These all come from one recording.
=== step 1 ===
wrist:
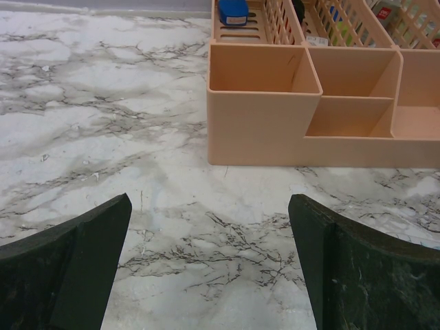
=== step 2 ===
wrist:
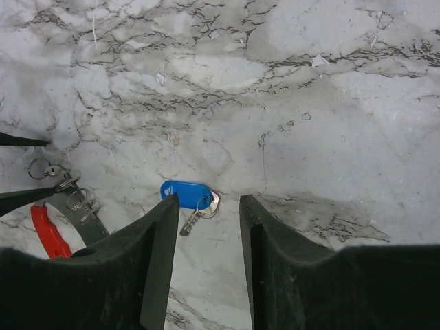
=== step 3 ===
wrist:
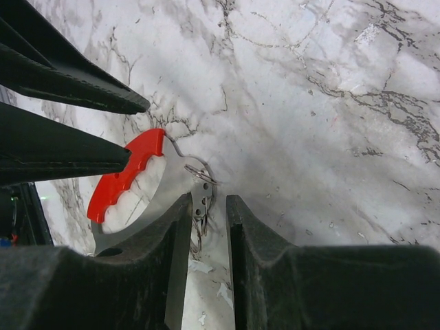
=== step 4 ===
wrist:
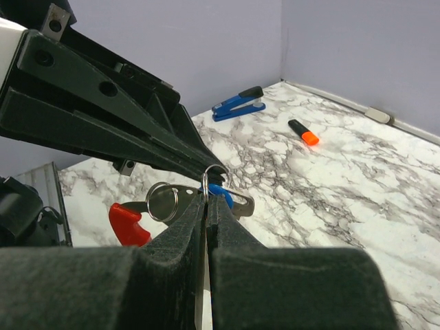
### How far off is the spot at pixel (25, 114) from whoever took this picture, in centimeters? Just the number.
13.6

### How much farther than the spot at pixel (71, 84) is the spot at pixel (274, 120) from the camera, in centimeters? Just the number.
56.7

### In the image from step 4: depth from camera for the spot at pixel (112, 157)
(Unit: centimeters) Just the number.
20.5

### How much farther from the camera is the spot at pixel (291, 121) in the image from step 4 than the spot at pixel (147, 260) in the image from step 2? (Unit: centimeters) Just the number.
59.1

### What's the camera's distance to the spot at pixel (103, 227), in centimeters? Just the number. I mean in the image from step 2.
27.0

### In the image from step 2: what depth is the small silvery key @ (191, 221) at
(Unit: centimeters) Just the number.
23.3

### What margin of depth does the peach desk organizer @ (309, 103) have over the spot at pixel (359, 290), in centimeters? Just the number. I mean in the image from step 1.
12.2

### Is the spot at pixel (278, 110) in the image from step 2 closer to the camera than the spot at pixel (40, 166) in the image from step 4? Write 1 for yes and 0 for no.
1

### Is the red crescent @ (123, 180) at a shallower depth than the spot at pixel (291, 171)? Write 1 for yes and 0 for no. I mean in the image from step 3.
0

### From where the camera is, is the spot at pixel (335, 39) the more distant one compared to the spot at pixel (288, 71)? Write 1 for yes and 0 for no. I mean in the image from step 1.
1

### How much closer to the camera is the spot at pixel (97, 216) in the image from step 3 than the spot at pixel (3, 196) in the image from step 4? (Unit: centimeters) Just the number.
13.0

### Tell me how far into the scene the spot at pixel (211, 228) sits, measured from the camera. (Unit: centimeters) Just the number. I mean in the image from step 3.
16.7

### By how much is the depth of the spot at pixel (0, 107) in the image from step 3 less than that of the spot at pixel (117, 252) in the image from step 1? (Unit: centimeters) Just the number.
2.1

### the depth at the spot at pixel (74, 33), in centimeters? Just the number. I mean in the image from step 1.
39.1

